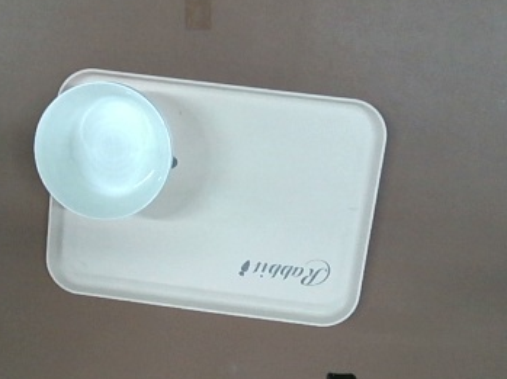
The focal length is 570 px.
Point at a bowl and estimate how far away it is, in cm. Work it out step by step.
Position in the image: (105, 148)
Endpoints: (98, 81), (107, 218)
Span in the image = sqrt((107 - 98)**2 + (218 - 81)**2) = 137 px
Actual span ~ 12.0 cm
Distance = focal length * actual span / span in the image = 570 * 12.0 / 137 = 49.9 cm
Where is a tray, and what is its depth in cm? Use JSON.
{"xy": [281, 196], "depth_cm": 53.6}
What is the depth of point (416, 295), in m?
0.545
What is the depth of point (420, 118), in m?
0.518
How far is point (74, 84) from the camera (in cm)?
53.0
